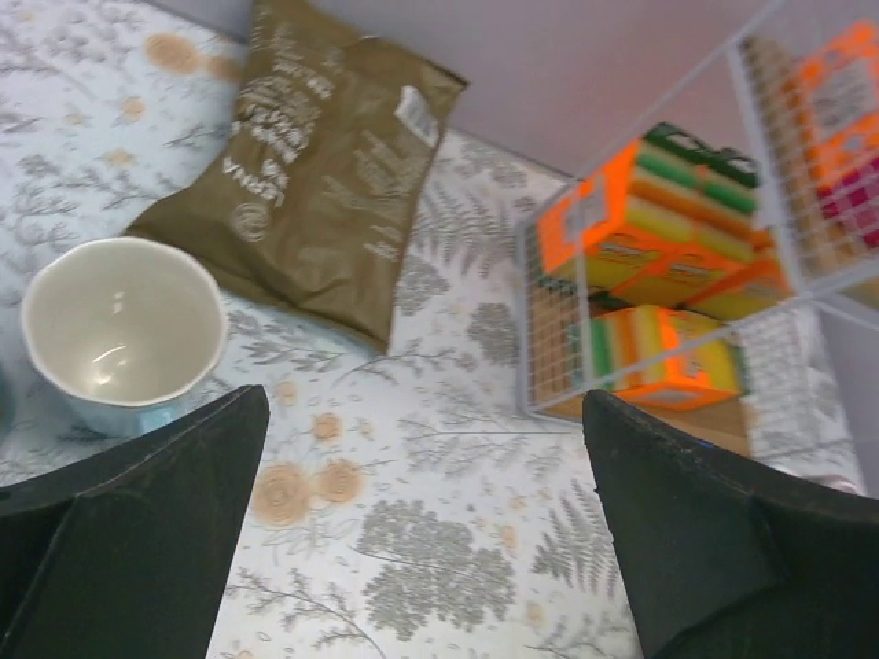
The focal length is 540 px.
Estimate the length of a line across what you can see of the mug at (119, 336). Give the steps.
True span: about 8.0 cm
Opposite edges: (59, 390), (198, 265)
Span in pixels = sqrt((198 - 59)^2 + (390 - 265)^2) = 187 px
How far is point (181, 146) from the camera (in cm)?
40.3
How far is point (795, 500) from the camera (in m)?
0.07
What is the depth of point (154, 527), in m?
0.09
